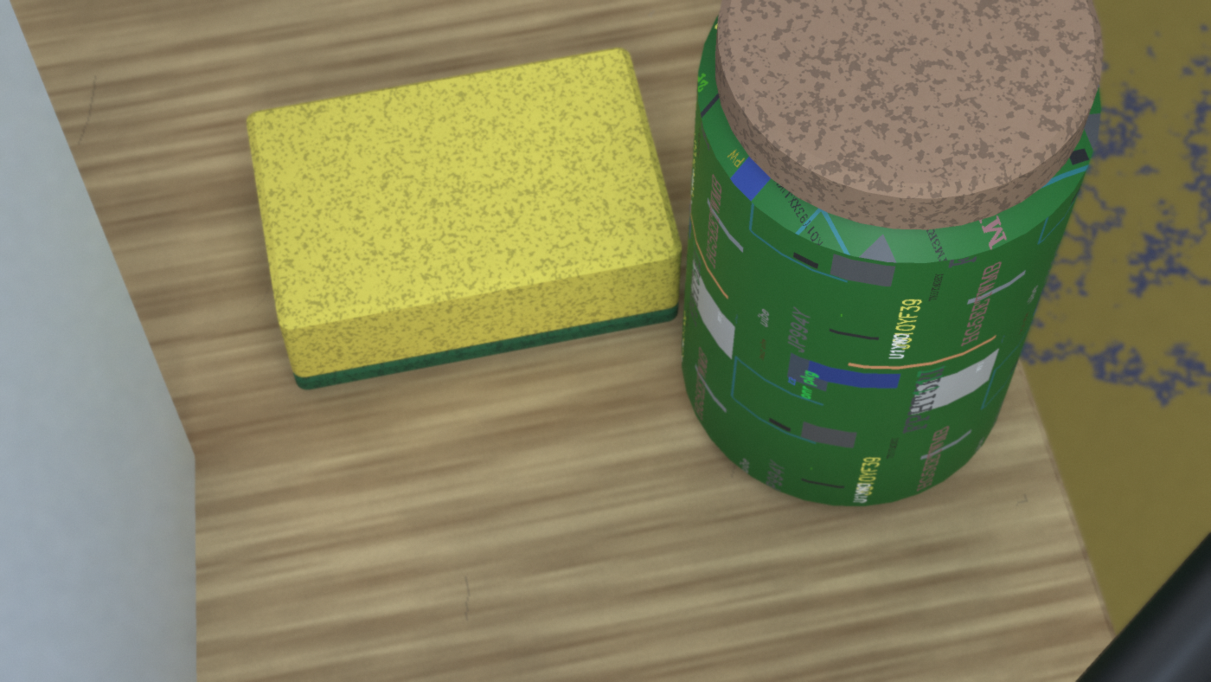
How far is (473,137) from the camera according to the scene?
0.523 metres

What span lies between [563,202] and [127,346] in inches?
4.74

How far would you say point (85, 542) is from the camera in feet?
1.254

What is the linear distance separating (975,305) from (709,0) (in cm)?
18.8

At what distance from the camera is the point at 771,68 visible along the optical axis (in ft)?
1.321

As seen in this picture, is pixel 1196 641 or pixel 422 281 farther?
pixel 422 281

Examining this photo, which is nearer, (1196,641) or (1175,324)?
(1196,641)

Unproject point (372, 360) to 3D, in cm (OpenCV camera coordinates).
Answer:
(-5.8, 0.5, 52.1)

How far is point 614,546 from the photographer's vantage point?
20.00 inches

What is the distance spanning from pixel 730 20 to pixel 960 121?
0.049 metres

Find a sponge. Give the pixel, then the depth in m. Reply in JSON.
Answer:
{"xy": [464, 217], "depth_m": 0.512}

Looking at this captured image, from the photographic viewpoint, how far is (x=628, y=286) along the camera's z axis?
1.693 ft

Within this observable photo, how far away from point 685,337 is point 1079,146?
4.87 inches

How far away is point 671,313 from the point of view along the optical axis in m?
0.533

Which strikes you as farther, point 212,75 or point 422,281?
point 212,75

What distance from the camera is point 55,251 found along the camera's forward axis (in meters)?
0.379

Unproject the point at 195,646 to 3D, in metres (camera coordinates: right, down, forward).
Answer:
(-0.096, 0.072, 0.494)

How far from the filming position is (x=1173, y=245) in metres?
1.417
